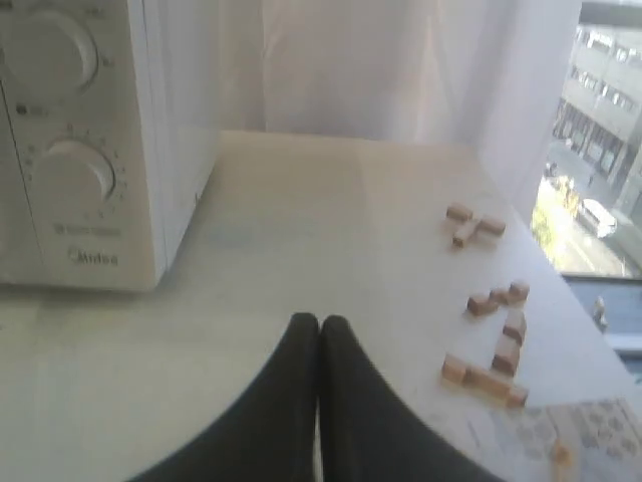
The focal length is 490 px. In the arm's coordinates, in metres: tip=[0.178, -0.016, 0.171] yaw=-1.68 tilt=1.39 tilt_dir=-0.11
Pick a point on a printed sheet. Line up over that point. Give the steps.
Printed sheet: at (572, 433)
Spot straight below the gripper: below the image
Error right in the image ≈ 0.167 m
Error up in the image ≈ 0.115 m
Image right, in the arm's axes = (cos(yaw), sin(yaw)) = (cos(-1.68), sin(-1.68)) = (-0.109, -0.994)
Image up, in the arm's axes = (-sin(yaw), cos(yaw)) = (0.994, -0.109)
Move = error right · image right + error up · image up = 0.167 · (-0.109, -0.994) + 0.115 · (0.994, -0.109) = (0.096, -0.179) m
Target = tip + move = (0.178, -0.016) + (0.096, -0.179) = (0.274, -0.195) m
Length of the move = √(0.096² + (-0.179)²) = 0.203 m
Lined up before moving (within 0.02 m)? 0.203 ≥ 0.02, so no
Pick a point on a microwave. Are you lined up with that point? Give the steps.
Microwave: at (70, 151)
Spot straight below the gripper: below the image
Error right in the image ≈ -0.156 m
Error up in the image ≈ 0.209 m
Image right, in the arm's axes = (cos(yaw), sin(yaw)) = (cos(-1.68), sin(-1.68)) = (-0.109, -0.994)
Image up, in the arm's axes = (-sin(yaw), cos(yaw)) = (0.994, -0.109)
Move = error right · image right + error up · image up = -0.156 · (-0.109, -0.994) + 0.209 · (0.994, -0.109) = (0.225, 0.132) m
Target = tip + move = (0.178, -0.016) + (0.225, 0.132) = (0.403, 0.116) m
Length of the move = √(0.225² + 0.132²) = 0.261 m
Lined up (within 0.02 m)? 0.261 ≥ 0.02, so no
